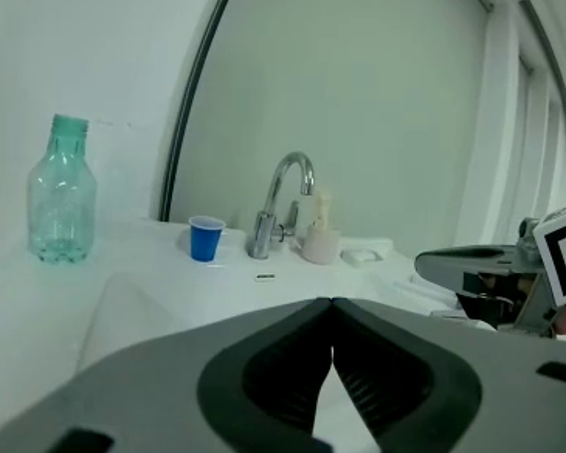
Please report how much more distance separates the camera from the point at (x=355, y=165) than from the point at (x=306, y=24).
22.5 cm
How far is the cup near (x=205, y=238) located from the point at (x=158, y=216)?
25.4 cm
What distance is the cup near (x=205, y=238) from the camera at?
47.6 cm
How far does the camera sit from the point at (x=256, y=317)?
9.8 cm
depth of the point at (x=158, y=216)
63.8 cm
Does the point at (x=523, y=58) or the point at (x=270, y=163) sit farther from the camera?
the point at (x=523, y=58)
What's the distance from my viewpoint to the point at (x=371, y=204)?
89.2 cm
